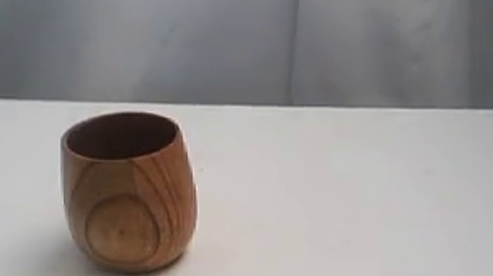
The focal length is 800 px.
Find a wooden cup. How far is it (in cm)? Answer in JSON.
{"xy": [131, 208], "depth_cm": 43.9}
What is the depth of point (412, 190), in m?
0.57
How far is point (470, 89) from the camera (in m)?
0.87
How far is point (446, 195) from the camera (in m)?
0.56
